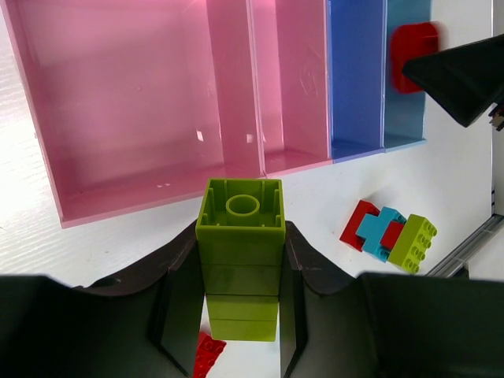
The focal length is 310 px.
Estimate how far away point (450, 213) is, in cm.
56.1
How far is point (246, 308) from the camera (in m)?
0.135
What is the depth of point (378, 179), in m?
0.439
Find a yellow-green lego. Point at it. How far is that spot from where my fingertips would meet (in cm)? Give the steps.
Where the fingertips would meet: pixel (239, 226), depth ~ 14.9 cm
Yellow-green lego: pixel (412, 246), depth ~ 34.6 cm
Forward = object depth - fingertip depth = 34.6 - 14.9 = 19.7 cm
Right of the fingertips ~ 18.6 cm
Down from the fingertips ~ 4.5 cm
Distance = sqrt(forward**2 + right**2 + down**2) = sqrt(19.7**2 + 18.6**2 + 4.5**2) = 27.5 cm
